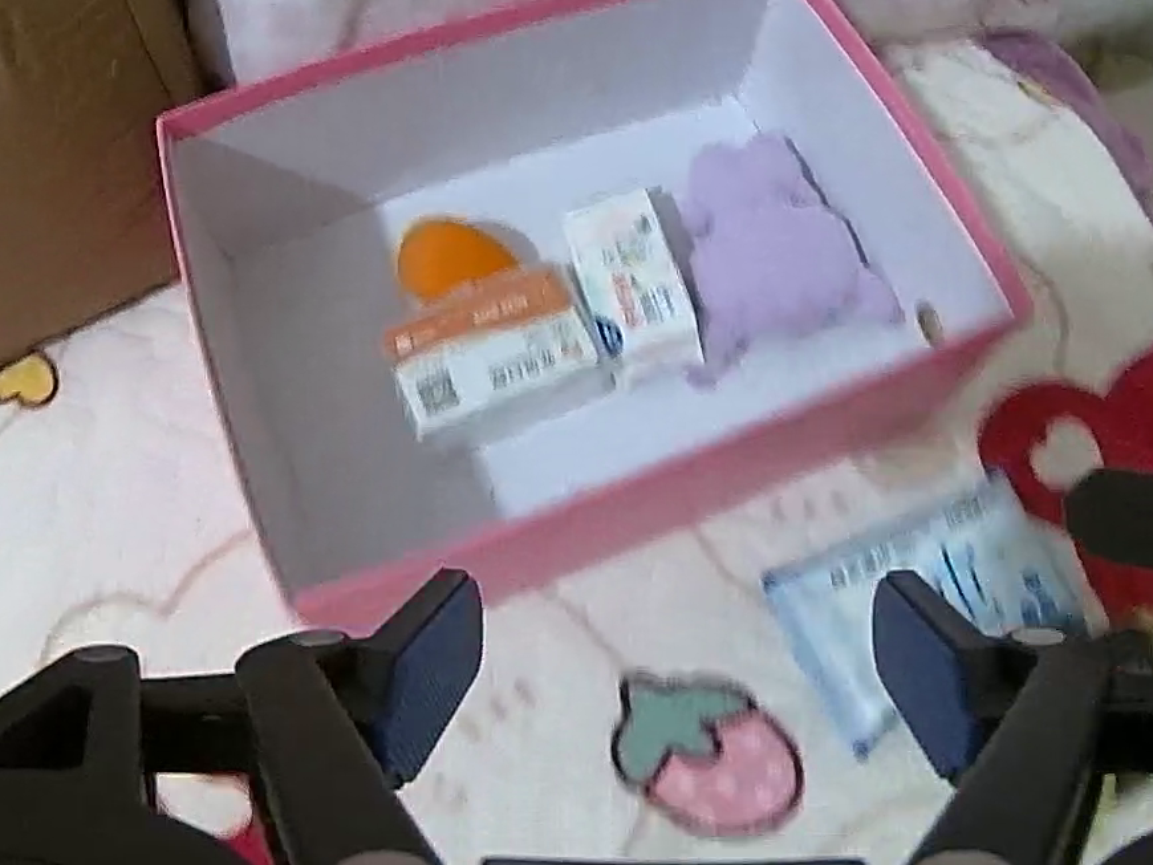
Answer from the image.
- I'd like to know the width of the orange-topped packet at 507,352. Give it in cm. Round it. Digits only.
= 8
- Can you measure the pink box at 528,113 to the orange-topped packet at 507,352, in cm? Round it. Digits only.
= 12
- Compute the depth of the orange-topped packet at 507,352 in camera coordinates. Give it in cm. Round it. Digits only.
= 40
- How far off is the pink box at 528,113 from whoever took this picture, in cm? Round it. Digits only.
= 45
